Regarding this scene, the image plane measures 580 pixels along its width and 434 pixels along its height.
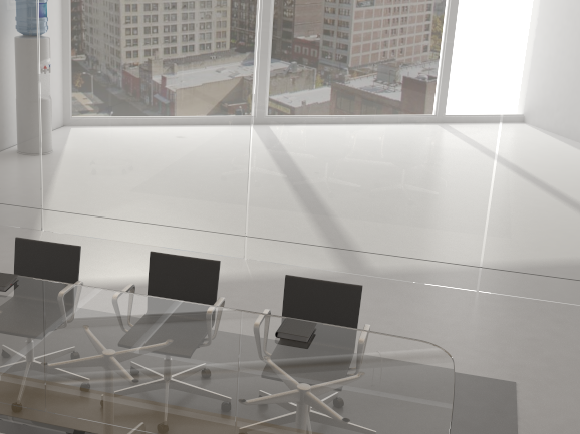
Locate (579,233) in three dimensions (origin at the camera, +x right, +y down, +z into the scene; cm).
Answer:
(213, 12, 680)

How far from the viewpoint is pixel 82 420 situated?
3.40 metres

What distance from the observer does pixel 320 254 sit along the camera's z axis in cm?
728

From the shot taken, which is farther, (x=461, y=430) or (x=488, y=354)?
(x=488, y=354)

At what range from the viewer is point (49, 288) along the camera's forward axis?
4.65 m

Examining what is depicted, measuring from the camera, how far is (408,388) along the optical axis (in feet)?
12.7

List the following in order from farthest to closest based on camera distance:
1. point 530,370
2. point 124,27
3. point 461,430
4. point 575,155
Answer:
point 124,27
point 575,155
point 530,370
point 461,430

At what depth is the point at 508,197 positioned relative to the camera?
6840 millimetres

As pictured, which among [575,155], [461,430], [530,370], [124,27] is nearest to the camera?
[461,430]

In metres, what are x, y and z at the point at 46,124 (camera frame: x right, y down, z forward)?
(-2.09, -0.79, 7.49)

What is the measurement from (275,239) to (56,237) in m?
1.95

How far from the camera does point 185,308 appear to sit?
452 centimetres

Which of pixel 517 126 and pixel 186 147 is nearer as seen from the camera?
pixel 517 126

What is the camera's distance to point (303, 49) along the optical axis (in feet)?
22.5

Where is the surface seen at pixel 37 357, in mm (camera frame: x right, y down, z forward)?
(-1123, 626, 3874)

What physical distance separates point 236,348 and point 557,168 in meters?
3.52

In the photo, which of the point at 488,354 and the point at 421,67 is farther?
the point at 421,67

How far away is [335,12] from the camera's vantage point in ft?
22.1

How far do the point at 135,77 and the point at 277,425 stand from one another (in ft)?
14.4

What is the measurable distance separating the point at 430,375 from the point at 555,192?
125 inches

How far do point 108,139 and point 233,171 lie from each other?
1112mm

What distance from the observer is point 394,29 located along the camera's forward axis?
6.67m

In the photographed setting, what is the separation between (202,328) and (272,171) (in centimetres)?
303
